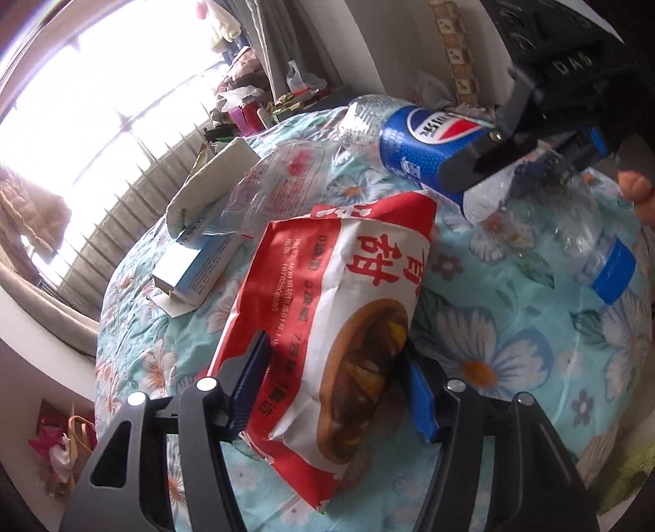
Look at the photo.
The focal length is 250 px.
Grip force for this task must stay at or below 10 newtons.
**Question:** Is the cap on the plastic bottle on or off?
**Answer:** Screwed on

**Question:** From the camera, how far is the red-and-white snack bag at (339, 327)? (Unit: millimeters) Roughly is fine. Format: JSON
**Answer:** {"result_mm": 96}

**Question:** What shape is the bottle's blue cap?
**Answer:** It is a short, round cylinder.

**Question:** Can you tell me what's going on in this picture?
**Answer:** Black grippers are reaching in over a flowery cloth that holds a red and white food packet, a plastic bottle, a small box and some clear packaging, with a bright window behind.

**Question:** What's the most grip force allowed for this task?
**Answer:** 10 newtons

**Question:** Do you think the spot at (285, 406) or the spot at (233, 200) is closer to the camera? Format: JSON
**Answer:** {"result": "spot at (285, 406)"}

